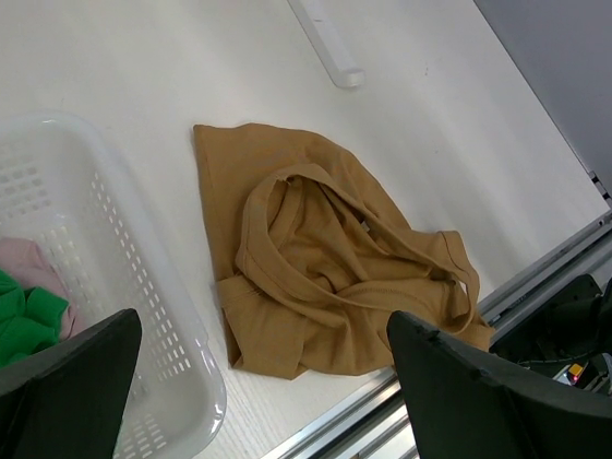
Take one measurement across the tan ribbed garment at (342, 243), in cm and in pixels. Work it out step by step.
Real span ≈ 26.6 cm
Opposite edges: (323, 137), (366, 372)
Span in pixels = √((366 - 323)² + (372 - 137)²) = 239 px
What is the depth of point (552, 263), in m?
0.566
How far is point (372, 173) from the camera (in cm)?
51.3
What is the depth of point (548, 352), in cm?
50.4
